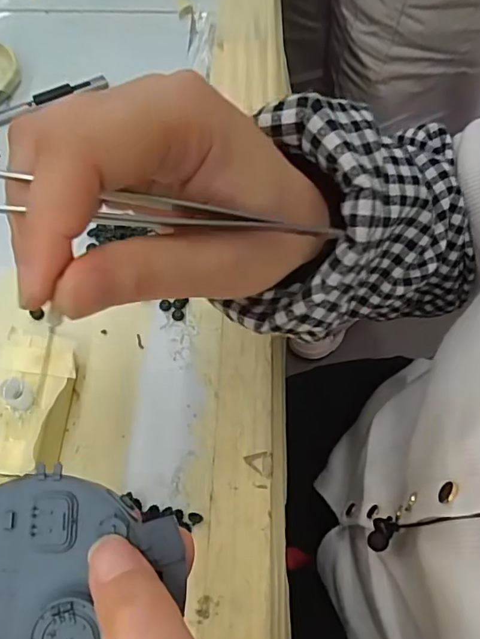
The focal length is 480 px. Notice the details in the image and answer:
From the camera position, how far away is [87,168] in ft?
0.420

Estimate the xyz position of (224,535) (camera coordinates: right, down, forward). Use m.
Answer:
(-0.009, 0.119, 0.250)

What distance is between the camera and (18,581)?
0.132 metres

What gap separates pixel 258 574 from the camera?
0.241 metres

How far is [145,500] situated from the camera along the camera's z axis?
0.256 meters

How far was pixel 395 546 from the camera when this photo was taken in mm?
270

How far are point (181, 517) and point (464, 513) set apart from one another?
138mm

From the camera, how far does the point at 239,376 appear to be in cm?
29.8

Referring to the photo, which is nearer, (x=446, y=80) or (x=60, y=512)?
(x=60, y=512)

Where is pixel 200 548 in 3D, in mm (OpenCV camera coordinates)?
(-22, 125, 245)

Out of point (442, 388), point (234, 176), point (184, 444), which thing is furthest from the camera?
point (184, 444)

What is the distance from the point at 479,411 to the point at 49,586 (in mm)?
188

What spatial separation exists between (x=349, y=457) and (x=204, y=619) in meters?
0.217

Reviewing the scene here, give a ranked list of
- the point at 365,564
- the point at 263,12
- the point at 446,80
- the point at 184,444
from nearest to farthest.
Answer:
1. the point at 184,444
2. the point at 365,564
3. the point at 263,12
4. the point at 446,80

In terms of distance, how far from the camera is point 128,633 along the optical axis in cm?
10.8

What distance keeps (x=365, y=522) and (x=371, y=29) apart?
1.808 feet

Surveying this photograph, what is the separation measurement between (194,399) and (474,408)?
0.149m

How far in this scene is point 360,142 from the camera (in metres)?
0.208

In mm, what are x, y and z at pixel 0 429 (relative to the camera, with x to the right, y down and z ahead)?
(-128, 59, 239)

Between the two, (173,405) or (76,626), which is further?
(173,405)

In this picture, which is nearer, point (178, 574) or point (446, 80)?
point (178, 574)

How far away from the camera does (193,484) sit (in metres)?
0.264

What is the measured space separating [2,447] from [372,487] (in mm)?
239
